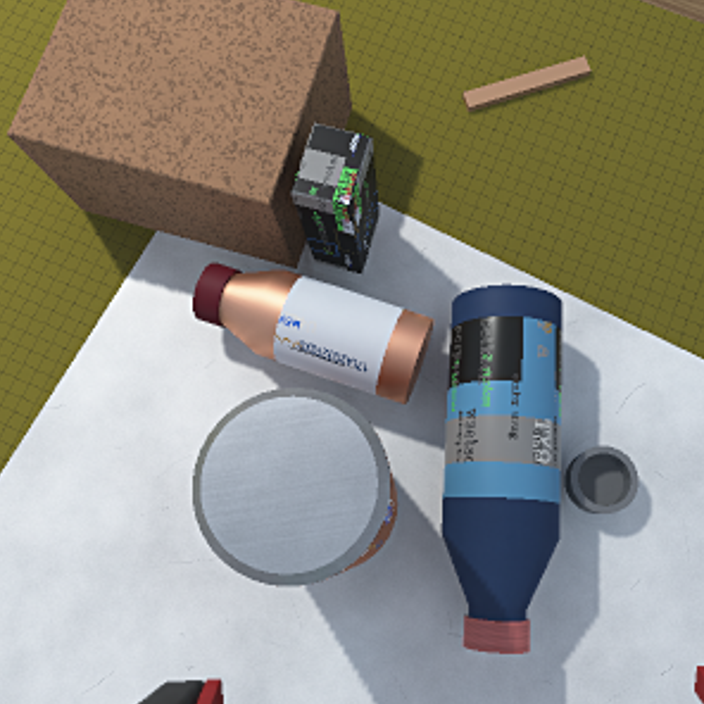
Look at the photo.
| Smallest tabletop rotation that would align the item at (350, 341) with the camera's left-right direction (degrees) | 20 |
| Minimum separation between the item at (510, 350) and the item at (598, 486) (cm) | 1.0 |
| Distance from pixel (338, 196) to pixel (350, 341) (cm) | 6.4 |
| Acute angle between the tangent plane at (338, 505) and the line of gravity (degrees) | 90 |
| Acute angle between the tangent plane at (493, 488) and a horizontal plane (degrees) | 15 |
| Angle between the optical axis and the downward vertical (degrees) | 17 |
